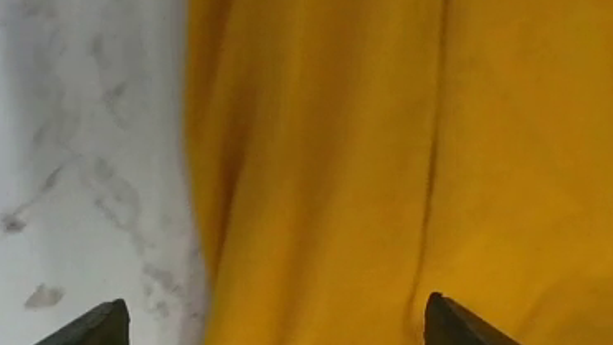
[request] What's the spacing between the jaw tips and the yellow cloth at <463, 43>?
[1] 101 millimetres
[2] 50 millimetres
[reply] [1]
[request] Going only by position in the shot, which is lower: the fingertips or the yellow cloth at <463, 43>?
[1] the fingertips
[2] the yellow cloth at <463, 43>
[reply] [1]
